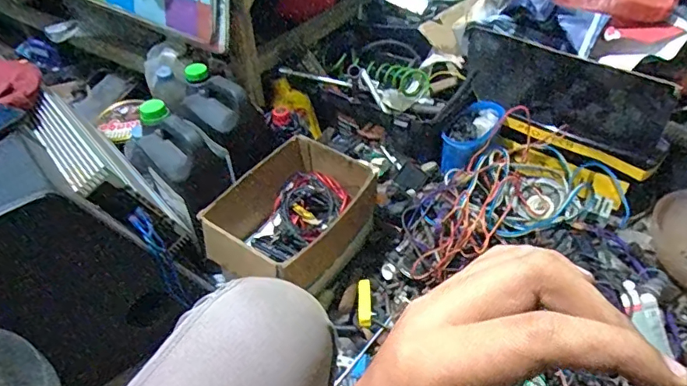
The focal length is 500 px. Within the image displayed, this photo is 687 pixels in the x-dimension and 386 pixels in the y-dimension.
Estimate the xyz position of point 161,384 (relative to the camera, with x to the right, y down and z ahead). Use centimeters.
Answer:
(-12.6, 13.2, 34.3)

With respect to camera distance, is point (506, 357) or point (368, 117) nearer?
point (506, 357)

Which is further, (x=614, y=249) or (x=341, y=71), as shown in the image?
(x=341, y=71)

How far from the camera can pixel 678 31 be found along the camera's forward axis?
36.13 inches

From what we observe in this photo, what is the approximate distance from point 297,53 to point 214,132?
0.379 m

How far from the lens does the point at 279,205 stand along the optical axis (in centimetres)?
102.7

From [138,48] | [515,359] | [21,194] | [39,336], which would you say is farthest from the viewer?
[138,48]

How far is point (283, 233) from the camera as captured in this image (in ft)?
3.132

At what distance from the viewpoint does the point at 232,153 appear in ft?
3.350

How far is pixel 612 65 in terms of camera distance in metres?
0.923

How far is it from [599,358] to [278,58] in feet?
3.672

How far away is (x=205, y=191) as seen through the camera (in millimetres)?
904

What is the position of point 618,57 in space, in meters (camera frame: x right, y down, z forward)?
(0.510, -0.252, 0.918)

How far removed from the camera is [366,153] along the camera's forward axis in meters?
1.173

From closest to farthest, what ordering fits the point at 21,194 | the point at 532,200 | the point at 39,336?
the point at 21,194, the point at 39,336, the point at 532,200

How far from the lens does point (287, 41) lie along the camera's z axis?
3.969ft

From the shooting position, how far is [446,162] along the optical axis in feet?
3.572

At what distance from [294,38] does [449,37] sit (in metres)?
0.375

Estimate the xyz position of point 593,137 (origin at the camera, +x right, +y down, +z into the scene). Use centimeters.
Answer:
(50.7, -11.3, 100.8)

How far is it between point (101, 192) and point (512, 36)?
822mm

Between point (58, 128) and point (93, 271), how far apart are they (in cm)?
26.8

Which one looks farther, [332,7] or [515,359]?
[332,7]

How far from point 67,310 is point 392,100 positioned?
76.0cm
